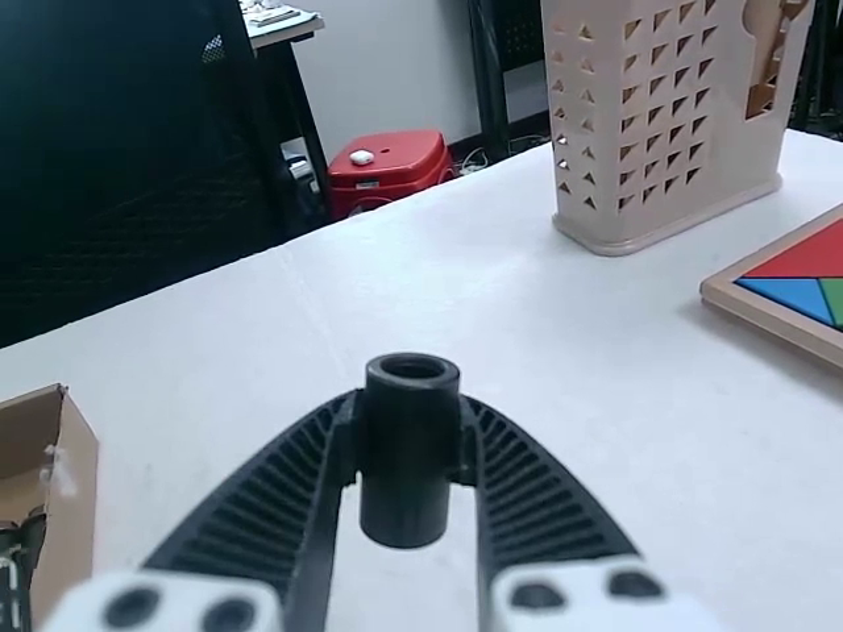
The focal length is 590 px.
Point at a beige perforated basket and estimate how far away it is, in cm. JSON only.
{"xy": [659, 107], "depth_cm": 28.5}
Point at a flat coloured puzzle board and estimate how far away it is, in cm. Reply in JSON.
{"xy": [790, 282], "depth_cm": 26.1}
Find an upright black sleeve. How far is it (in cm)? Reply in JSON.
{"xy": [410, 454], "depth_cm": 11.9}
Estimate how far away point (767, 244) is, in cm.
30.9
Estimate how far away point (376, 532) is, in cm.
12.6
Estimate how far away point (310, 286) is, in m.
0.375
